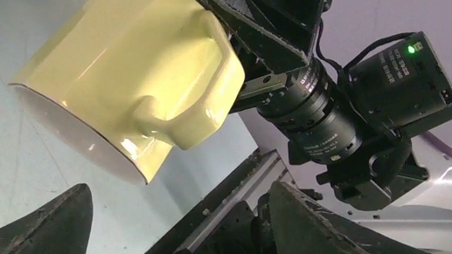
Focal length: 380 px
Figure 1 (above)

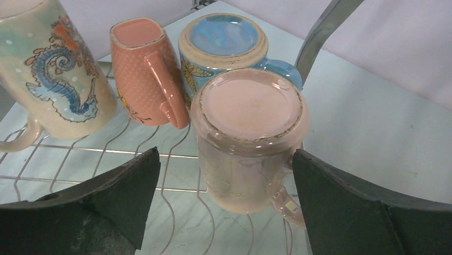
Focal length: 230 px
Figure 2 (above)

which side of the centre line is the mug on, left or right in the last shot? left
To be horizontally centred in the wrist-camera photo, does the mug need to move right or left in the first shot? right
